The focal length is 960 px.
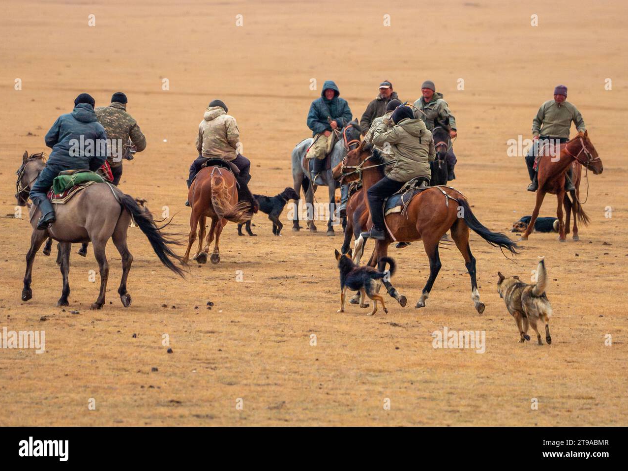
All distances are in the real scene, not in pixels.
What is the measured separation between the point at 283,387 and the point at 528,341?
10.3 ft

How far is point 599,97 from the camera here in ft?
142

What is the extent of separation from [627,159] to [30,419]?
88.2ft

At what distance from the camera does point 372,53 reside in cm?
5581

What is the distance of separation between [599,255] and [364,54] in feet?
134

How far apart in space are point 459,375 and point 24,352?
4.14 metres

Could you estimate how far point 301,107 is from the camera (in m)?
38.9

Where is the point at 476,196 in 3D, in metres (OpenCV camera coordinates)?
(4.02, -0.97, 23.92)

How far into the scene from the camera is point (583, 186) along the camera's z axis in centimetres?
2622

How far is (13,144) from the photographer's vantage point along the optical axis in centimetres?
2903

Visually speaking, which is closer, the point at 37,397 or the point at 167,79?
the point at 37,397

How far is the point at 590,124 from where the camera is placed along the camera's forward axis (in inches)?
1443

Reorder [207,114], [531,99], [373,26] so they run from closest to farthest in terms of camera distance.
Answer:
[207,114], [531,99], [373,26]

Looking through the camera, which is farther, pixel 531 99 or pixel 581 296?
pixel 531 99

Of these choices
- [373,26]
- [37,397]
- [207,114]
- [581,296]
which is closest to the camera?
[37,397]

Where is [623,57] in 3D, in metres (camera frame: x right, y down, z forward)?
(17.32, -9.95, 54.00)

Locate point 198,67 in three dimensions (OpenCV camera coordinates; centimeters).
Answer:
(-600, -876, 5031)

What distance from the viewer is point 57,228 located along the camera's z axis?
36.4ft

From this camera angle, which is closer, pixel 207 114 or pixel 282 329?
pixel 282 329

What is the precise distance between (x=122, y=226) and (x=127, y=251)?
13.0 inches

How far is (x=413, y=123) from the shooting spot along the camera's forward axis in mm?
11828

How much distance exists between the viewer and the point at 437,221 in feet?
37.2

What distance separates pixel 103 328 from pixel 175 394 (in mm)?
2531
